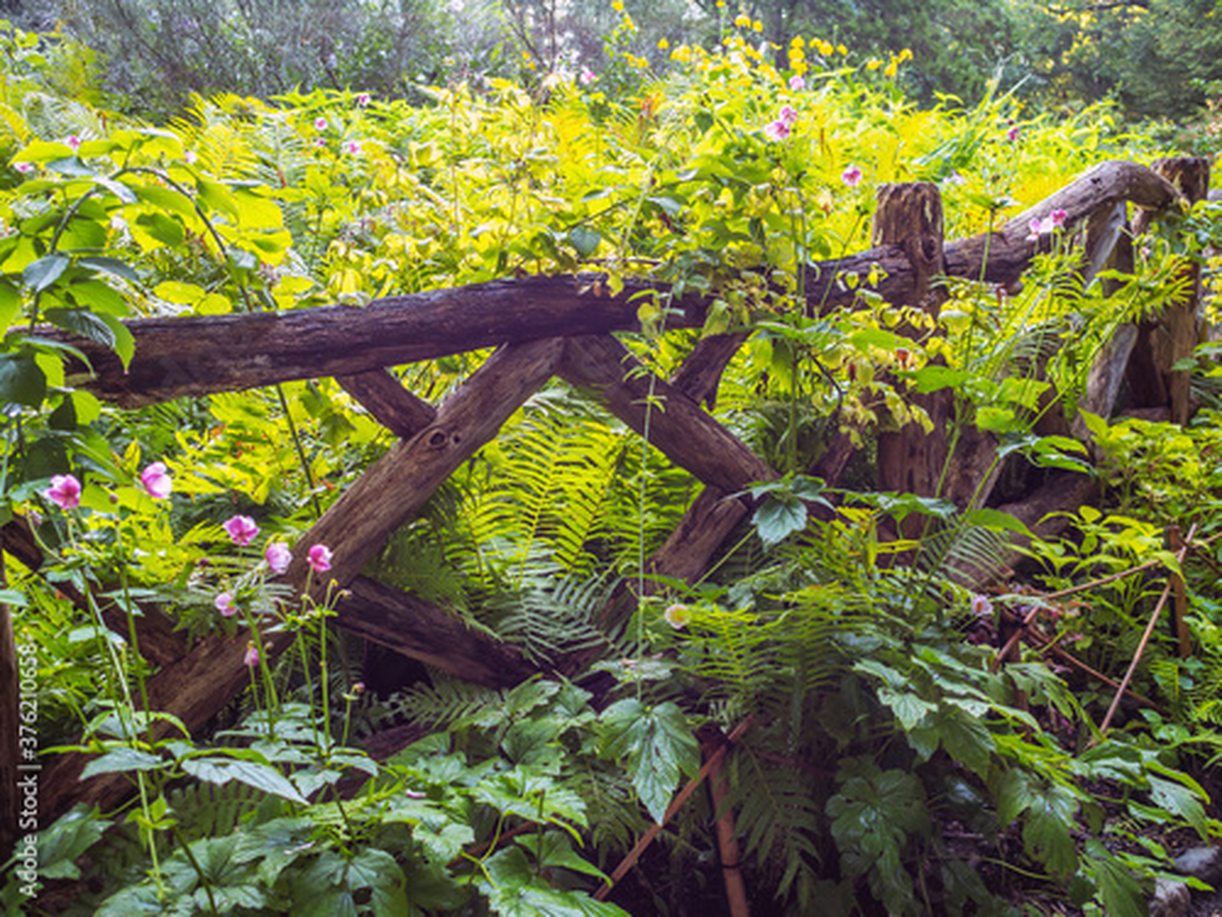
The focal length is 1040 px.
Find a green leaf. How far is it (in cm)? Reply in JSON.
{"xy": [243, 776], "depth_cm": 119.9}
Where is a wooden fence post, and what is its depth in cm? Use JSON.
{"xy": [927, 260], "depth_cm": 221.2}
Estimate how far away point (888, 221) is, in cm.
221.9
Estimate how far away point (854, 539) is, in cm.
168.4
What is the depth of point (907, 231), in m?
2.21
